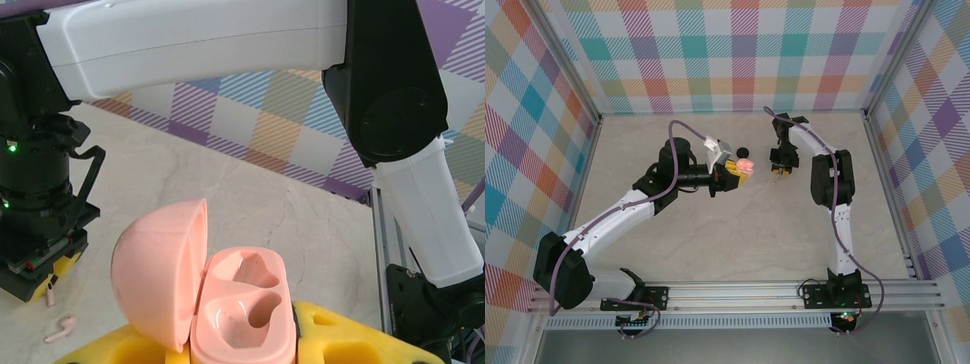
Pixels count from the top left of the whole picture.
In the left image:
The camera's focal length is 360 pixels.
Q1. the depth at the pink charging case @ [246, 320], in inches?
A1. Roughly 3.1 in.

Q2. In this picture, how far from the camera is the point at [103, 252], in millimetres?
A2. About 438 mm from the camera.

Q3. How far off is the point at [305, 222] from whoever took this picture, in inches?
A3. Around 23.0 in.

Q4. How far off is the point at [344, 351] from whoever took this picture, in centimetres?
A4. Approximately 7.1 cm.

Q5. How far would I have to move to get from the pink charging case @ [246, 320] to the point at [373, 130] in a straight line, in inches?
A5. Estimated: 7.3 in.

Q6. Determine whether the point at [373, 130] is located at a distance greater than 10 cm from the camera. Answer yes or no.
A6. Yes

